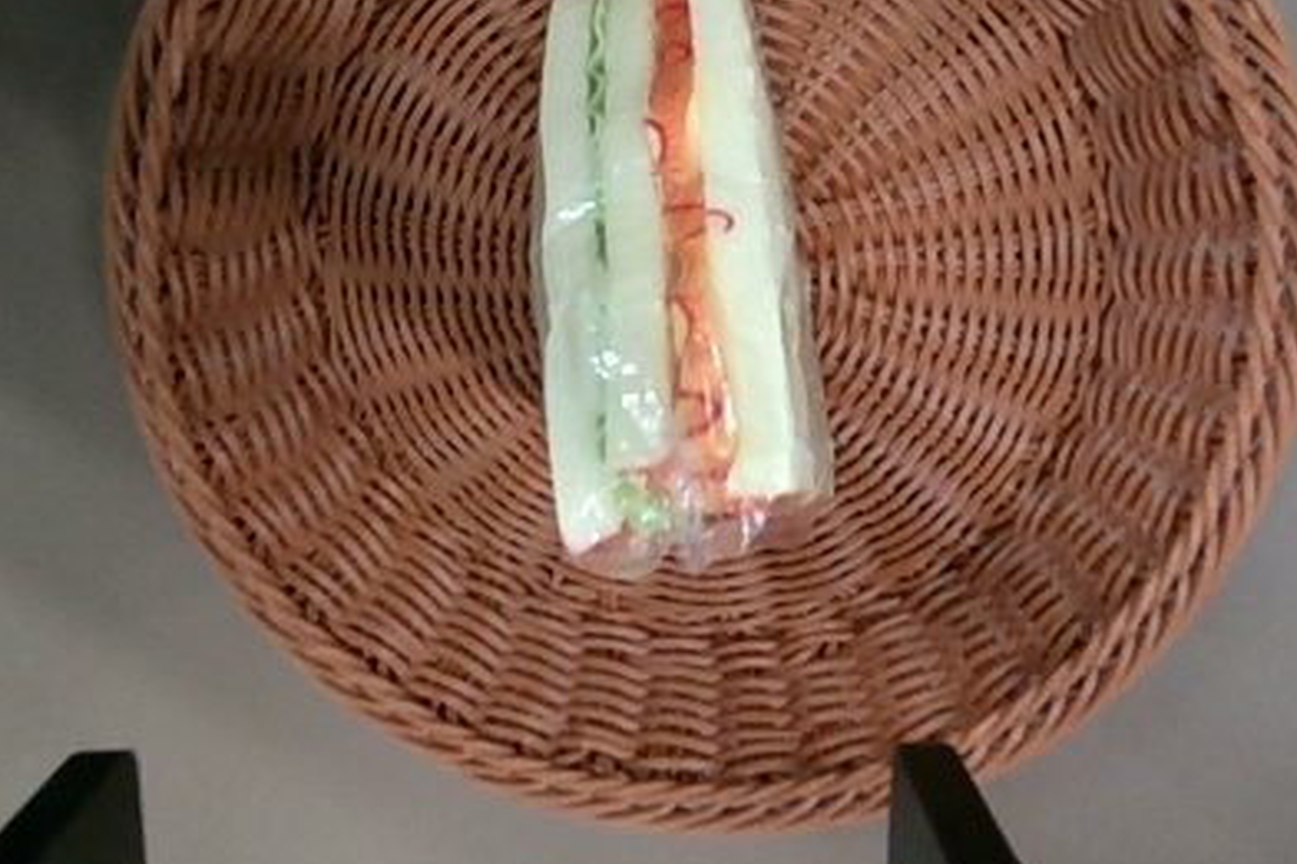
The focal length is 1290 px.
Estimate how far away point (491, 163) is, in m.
0.344
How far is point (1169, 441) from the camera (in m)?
0.317
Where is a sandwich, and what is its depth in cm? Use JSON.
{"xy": [676, 266], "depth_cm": 25.9}
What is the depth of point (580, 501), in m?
0.244
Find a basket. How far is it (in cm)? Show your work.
Pixel: (1076, 100)
Edge pixels: (143, 423), (1285, 42)
Apparent size = √((1285 − 143)² + (423 − 42)²) = 1204 px
Real size ≈ 29.1 cm
Distance = focal length × real size ÷ apparent size = 1290 × 29.1 ÷ 1204 = 31.2 cm
